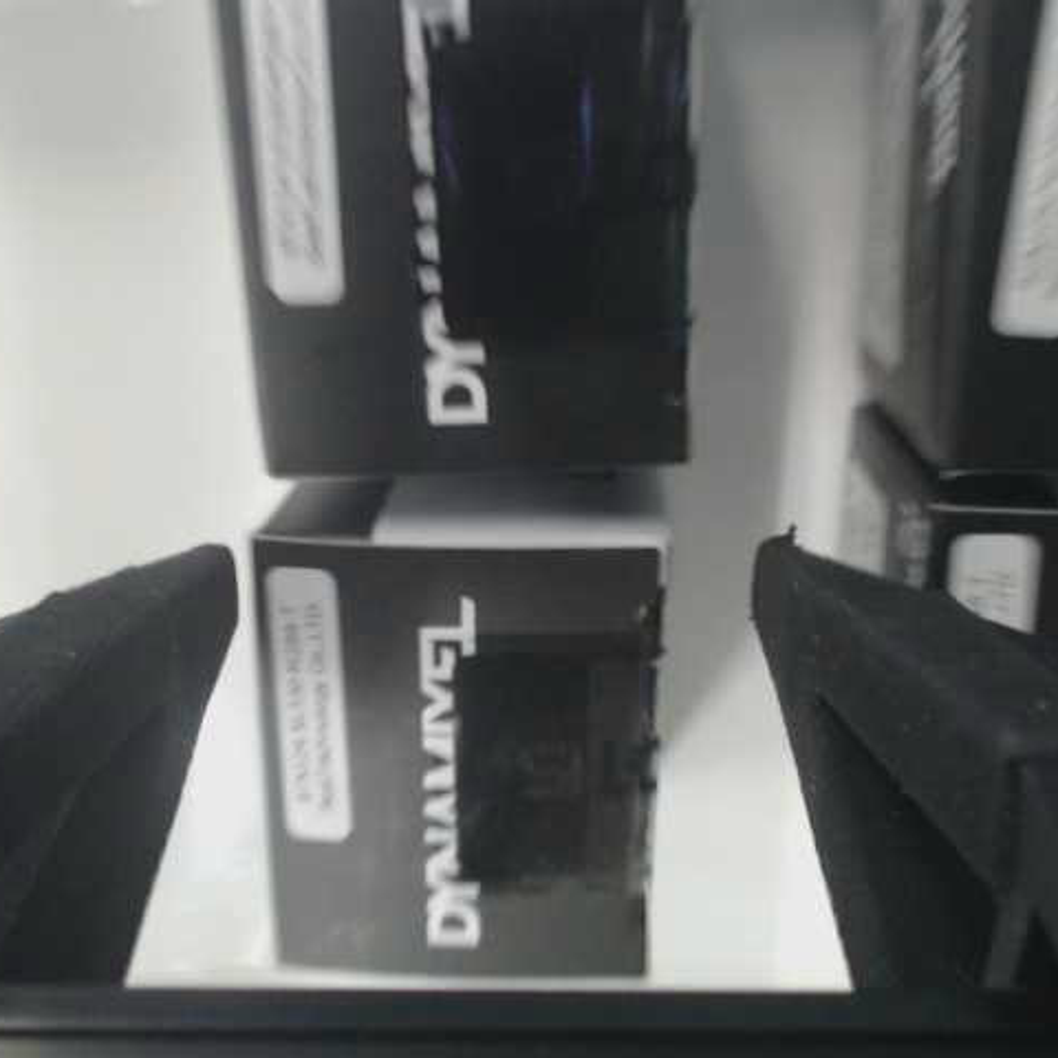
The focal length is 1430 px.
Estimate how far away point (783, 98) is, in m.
0.18
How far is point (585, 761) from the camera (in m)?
0.16
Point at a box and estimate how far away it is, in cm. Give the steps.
Position in the image: (459, 638)
Edges: (263, 727), (653, 727)
Size in pixels = 653 − 263 = 390 px
True size ≈ 4.5 cm
Distance = focal length × true size / size in pixels = 1430 × 4.5 / 390 = 16.5 cm
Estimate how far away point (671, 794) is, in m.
0.23
